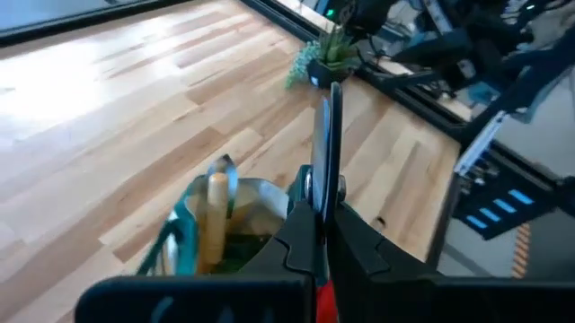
Operator: Next: pixel x=347, y=165 or the wooden-handled trowel located at x=216, y=211, which is closer to the camera?
Robot: The wooden-handled trowel located at x=216, y=211
Operator: How far does pixel x=406, y=68 lie from the point of view of this shot? [inches]
Robot: 32.8 inches
Operator: Where along the depth axis is pixel x=262, y=74, counting from the camera? [inches]
Robot: 24.9 inches
Operator: How far away does pixel x=18, y=284 sit from the point where this was shot? [inches]
Robot: 11.8 inches
Operator: How far from the camera would you say pixel x=160, y=298 is? [inches]
Robot: 1.4 inches
Operator: Tell which is farther away: pixel x=22, y=172 or pixel x=441, y=149.
Robot: Pixel x=441, y=149
